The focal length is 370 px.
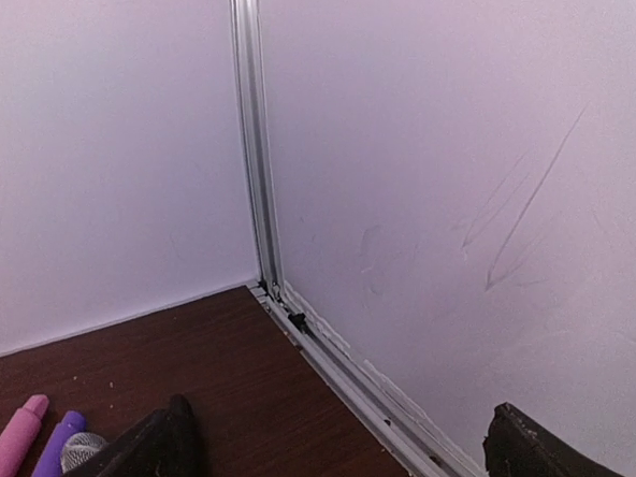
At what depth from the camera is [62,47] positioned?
0.35 m

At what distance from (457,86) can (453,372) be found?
0.22 meters

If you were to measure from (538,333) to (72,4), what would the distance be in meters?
0.60

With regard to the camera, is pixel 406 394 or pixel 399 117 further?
pixel 406 394

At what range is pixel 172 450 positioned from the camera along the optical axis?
8.8 centimetres

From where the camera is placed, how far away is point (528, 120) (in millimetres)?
176

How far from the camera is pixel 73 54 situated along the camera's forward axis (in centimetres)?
35.6

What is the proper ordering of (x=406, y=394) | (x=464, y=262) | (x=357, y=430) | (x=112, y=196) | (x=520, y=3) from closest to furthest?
(x=520, y=3), (x=464, y=262), (x=357, y=430), (x=406, y=394), (x=112, y=196)

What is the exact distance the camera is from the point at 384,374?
0.37m

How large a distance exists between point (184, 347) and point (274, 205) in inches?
9.56

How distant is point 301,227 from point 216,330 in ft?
0.57

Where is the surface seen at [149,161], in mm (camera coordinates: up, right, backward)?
(105, -231, -457)

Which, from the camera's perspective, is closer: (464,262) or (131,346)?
(464,262)

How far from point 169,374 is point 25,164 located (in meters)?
0.33

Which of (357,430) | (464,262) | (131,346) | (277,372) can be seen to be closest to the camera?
(464,262)

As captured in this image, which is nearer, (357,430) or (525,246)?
(525,246)

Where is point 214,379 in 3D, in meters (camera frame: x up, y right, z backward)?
(-0.152, -0.112, -0.363)

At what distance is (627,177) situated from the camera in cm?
13.2

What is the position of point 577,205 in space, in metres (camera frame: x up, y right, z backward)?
(0.018, 0.140, -0.161)

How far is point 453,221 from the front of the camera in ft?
0.82

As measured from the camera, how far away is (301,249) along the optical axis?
0.49m

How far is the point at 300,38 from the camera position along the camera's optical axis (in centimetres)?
36.7

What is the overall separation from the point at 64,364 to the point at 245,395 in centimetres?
25.6
